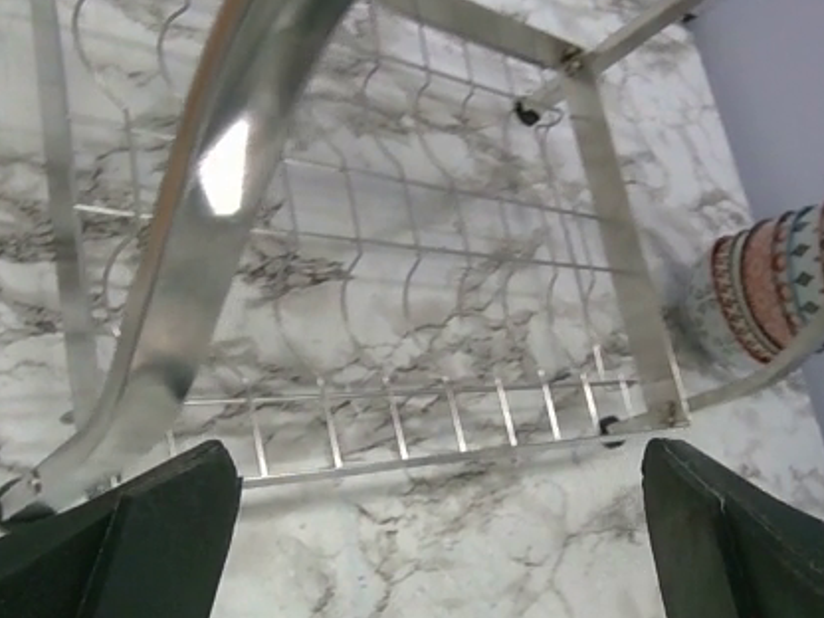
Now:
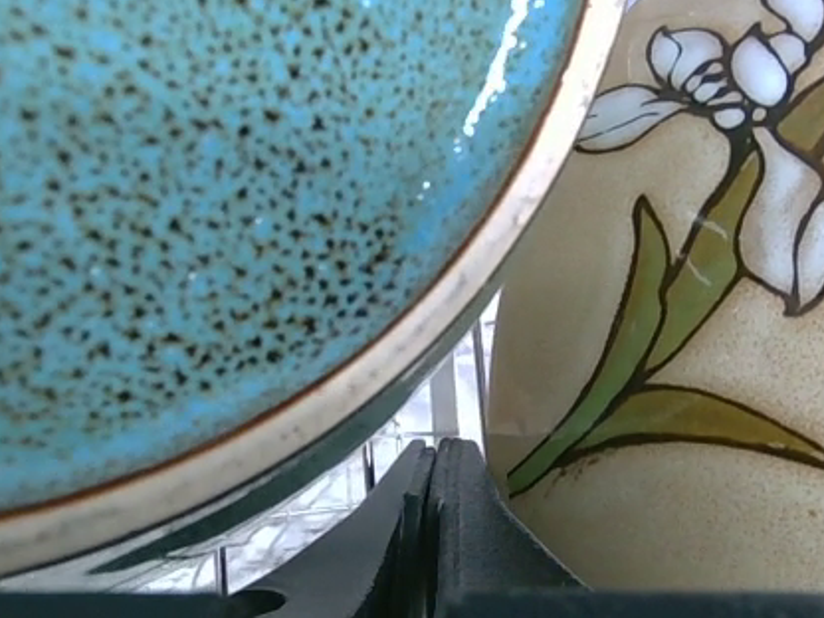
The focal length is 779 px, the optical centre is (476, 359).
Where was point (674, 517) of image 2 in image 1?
out of view
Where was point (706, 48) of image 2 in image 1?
out of view
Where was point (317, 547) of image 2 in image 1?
on the gripper
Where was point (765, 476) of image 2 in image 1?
out of view
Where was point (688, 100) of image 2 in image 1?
out of view
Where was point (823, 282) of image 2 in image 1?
out of view
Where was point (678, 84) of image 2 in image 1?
out of view
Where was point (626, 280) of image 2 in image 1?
out of view
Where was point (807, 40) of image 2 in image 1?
out of view
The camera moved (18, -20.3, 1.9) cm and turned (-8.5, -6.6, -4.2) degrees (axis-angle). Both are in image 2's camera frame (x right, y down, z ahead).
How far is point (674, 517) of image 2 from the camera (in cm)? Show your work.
In image 1: out of view, so can't triangulate
Estimated depth ≈ 10.7 cm
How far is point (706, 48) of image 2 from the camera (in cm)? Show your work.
In image 1: out of view, so can't triangulate
Estimated depth ≈ 11.5 cm
